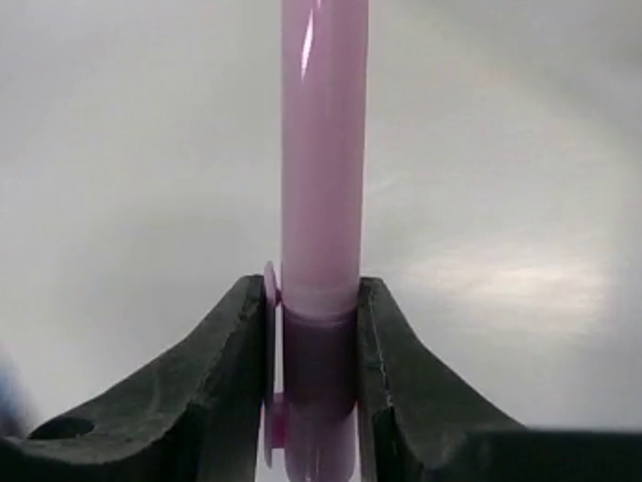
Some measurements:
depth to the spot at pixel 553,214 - 11 inches
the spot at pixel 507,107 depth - 12 inches
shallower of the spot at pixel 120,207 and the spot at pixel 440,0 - The spot at pixel 440,0
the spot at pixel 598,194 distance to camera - 11 inches
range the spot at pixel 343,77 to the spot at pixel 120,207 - 12 inches
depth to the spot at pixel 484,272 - 11 inches
